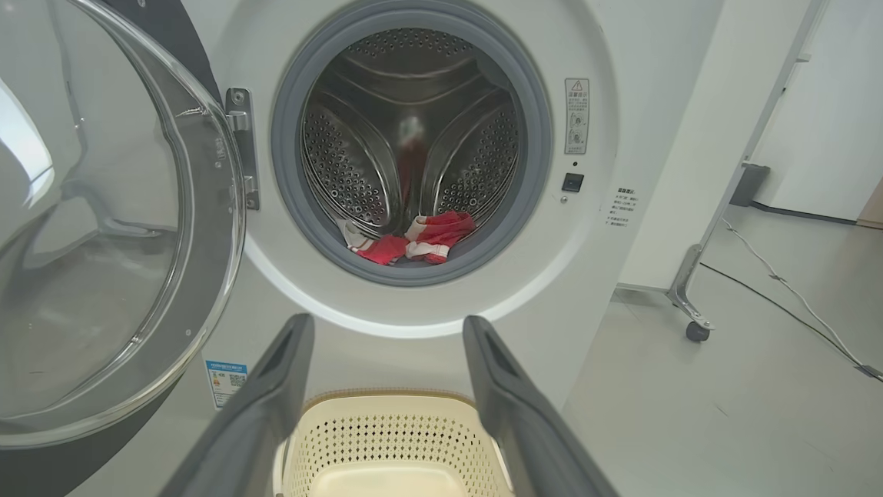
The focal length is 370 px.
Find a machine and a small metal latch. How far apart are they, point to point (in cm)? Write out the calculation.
Machine: pixel (154, 135), depth ≈ 29.1 cm
Small metal latch: pixel (243, 118), depth ≈ 41.9 cm
Difference across the image ≈ 7.5 cm
Depth difference = 41.9 − 29.1 = 12.8 cm
Total distance = √(difference across the image² + depth difference²) = √(7.5² + 12.8²) = 14.8 cm
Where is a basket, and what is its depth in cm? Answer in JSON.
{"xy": [390, 477], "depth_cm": 58.4}
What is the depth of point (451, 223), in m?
0.524
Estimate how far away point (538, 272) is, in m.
0.498
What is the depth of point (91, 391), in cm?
25.0
